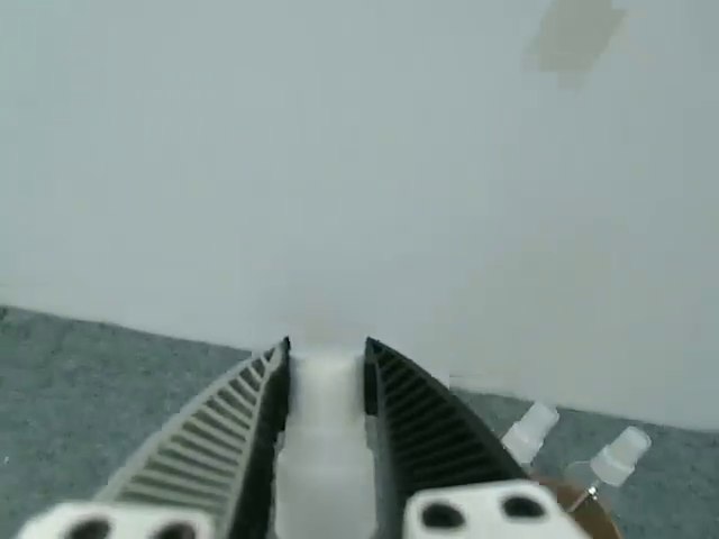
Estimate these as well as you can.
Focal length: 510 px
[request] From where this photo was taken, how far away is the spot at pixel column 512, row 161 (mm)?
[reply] 448 millimeters.
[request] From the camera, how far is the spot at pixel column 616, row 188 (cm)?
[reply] 46.8 centimeters.
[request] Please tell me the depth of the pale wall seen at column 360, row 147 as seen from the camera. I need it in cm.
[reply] 43.3 centimeters.
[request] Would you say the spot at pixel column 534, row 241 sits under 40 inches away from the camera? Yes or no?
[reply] Yes.
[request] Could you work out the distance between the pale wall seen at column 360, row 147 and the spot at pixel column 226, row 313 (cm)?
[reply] 22.1 centimeters.
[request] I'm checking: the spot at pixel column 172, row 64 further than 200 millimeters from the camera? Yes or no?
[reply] Yes.
